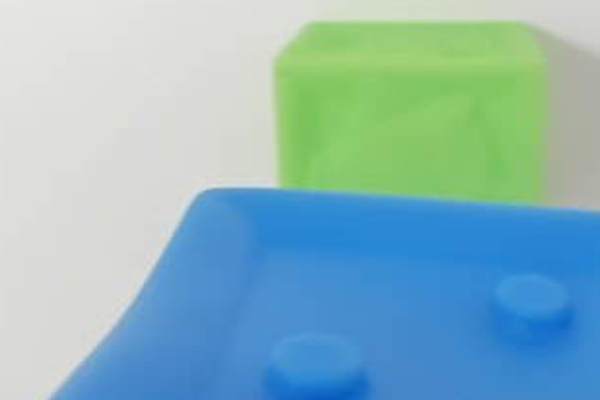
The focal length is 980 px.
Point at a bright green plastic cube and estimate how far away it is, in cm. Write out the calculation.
Location: (391, 107)
Endpoints: (278, 111), (544, 111)
Size in pixels = 544 - 278 = 266 px
Real size ~ 5.2 cm
Depth = focal length * real size / size in pixels = 980 * 5.2 / 266 = 19.2 cm
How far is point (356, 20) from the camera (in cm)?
23.7
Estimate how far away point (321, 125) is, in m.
0.193
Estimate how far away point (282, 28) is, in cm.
23.7
